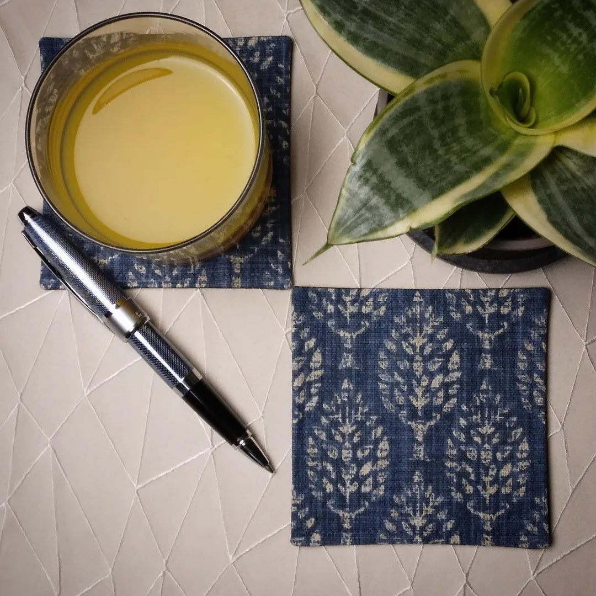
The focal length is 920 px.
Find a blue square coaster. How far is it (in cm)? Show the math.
Location: (420, 416)
Opposite edges: (320, 289), (520, 546)
Span in the image = √((520 − 320)² + (546 − 289)²) = 326 px
Physical span ≈ 13.1 cm
Distance from the camera = focal length × physical span ÷ span in the image = 920 × 13.1 ÷ 326 = 37.0 cm
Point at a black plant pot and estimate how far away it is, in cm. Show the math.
Location: (500, 251)
Opposite edges: (411, 239), (565, 253)
Span in the image = √((565 − 411)² + (253 − 239)²) = 155 px
Physical span ≈ 5.4 cm
Distance from the camera = focal length × physical span ÷ span in the image = 920 × 5.4 ÷ 155 = 32.1 cm
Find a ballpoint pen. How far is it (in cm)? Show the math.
Location: (134, 330)
Opposite edges: (20, 210), (272, 471)
Span in the image = √((272 − 20)² + (471 − 210)²) = 363 px
Physical span ≈ 14.4 cm
Distance from the camera = focal length × physical span ÷ span in the image = 920 × 14.4 ÷ 363 = 36.5 cm
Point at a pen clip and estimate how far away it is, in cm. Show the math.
Location: (58, 273)
Opposite edges: (21, 232), (99, 319)
Span in the image = √((99 − 21)² + (319 − 232)²) = 117 px
Physical span ≈ 4.7 cm
Distance from the camera = focal length × physical span ÷ span in the image = 920 × 4.7 ÷ 117 = 37.0 cm
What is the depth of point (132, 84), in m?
0.337
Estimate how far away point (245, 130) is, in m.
0.334
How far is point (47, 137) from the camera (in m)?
0.325
